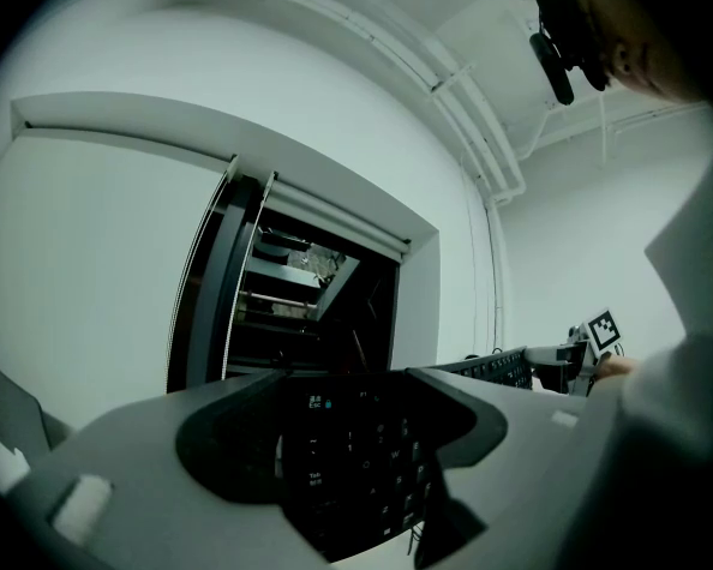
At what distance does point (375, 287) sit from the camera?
1037mm

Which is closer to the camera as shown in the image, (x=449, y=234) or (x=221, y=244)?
(x=221, y=244)

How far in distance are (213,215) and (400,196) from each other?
68.5 centimetres

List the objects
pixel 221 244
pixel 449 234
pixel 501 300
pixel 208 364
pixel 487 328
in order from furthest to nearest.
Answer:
pixel 501 300 > pixel 487 328 > pixel 449 234 > pixel 221 244 > pixel 208 364

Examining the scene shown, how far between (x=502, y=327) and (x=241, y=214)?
76.85 inches

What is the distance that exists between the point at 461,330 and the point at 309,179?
987 mm

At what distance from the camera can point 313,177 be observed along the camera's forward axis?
566mm

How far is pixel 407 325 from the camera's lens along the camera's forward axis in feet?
2.748

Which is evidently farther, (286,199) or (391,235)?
(391,235)

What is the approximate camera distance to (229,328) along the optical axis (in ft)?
1.455

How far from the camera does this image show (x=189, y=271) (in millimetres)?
399

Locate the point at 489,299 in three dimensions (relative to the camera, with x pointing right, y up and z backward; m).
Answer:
(1.091, -0.120, -1.299)

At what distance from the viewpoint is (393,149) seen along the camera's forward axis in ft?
2.361

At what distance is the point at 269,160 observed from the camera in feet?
1.602

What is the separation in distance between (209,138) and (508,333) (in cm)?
221.2

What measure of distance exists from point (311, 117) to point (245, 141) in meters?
0.239

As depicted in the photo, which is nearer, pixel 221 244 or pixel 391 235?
pixel 221 244

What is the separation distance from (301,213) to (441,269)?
0.636m

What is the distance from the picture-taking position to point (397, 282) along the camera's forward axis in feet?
3.094

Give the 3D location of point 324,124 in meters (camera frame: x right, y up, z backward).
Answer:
(-0.108, 0.563, -0.501)

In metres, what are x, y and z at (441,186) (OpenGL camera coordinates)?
(0.519, 0.600, -0.968)

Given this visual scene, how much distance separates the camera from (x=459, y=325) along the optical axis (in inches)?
33.32

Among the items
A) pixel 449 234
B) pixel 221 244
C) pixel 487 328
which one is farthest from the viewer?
pixel 487 328
